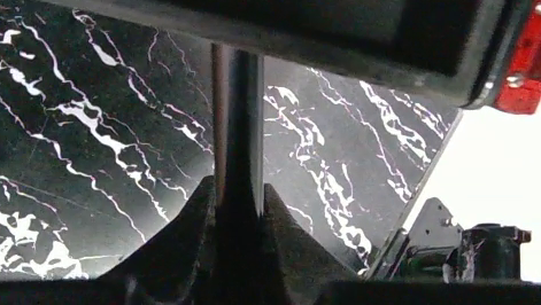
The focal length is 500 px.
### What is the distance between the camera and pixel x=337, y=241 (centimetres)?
52cm

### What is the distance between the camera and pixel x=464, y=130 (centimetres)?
69cm

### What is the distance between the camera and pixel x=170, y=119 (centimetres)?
45cm

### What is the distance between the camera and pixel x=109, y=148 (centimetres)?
41cm

